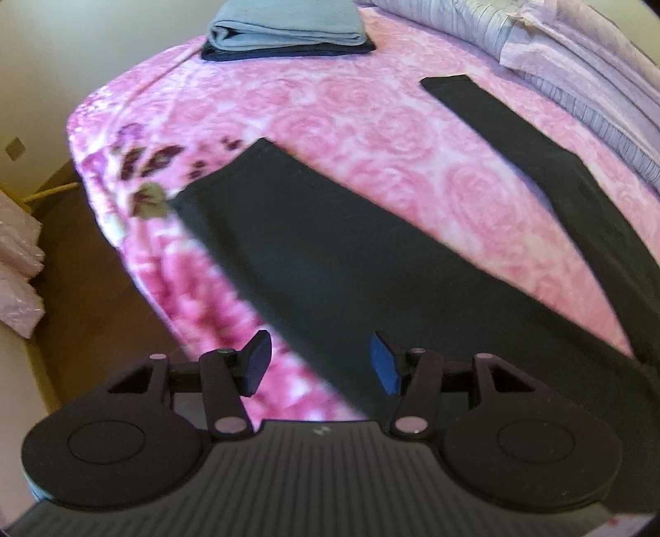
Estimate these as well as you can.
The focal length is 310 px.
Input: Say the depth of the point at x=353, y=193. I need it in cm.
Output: Close to 30.2 cm.
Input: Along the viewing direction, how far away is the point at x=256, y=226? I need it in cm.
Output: Roughly 28.0 cm.
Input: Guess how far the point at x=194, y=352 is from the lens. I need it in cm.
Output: The camera is 23.8 cm from the point at x=194, y=352.
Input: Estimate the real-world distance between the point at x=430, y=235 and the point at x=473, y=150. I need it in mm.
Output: About 182 mm.
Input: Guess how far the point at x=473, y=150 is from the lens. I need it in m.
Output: Estimated at 0.372 m.
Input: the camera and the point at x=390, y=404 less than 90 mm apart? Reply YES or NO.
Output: NO
